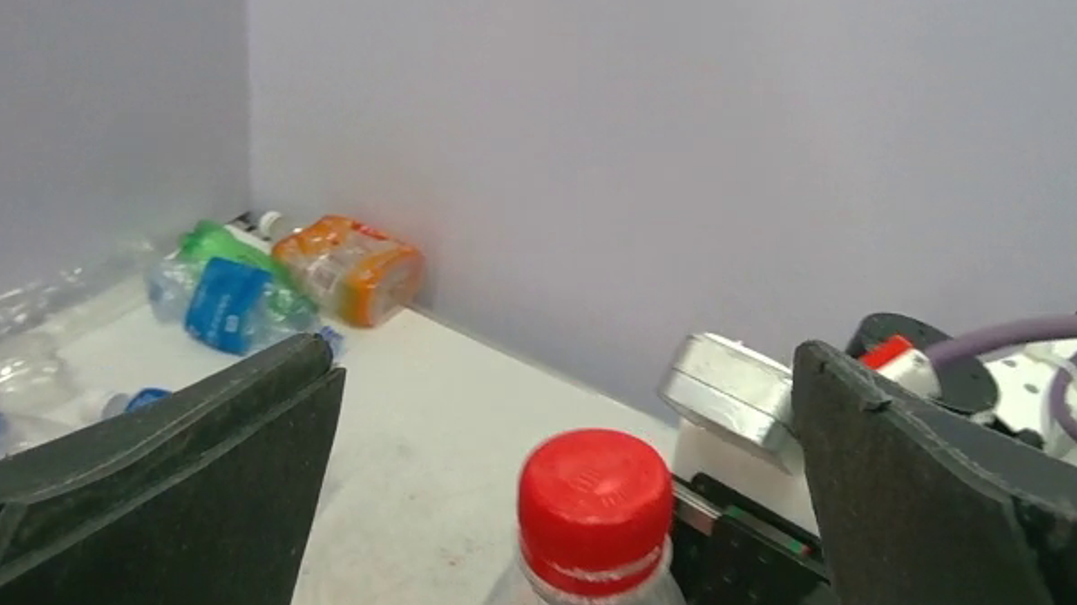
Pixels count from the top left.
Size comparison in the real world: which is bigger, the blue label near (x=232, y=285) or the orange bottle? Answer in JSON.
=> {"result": "orange bottle"}
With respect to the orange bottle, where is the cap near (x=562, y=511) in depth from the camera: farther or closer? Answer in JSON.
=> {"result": "closer"}
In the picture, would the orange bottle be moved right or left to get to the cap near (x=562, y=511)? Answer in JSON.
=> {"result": "right"}
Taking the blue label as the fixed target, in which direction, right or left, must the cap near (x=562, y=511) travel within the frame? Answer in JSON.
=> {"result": "left"}
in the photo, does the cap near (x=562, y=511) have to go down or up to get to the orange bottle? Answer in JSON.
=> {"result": "up"}
